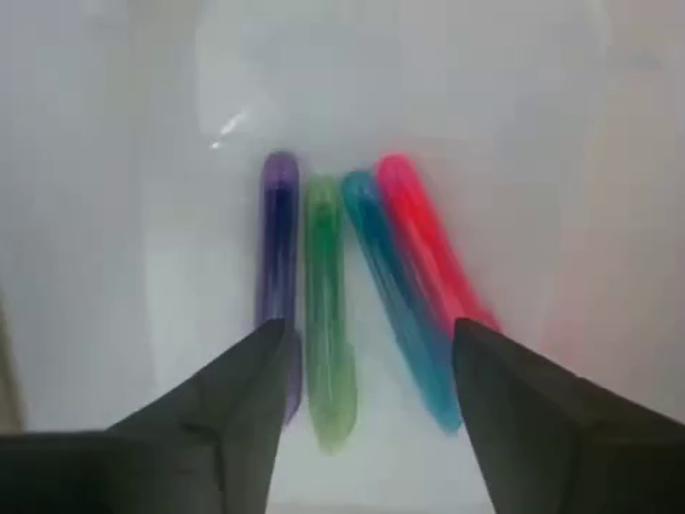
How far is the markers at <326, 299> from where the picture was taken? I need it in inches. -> 5.2
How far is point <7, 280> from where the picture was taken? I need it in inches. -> 5.3
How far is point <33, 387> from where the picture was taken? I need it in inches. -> 5.9
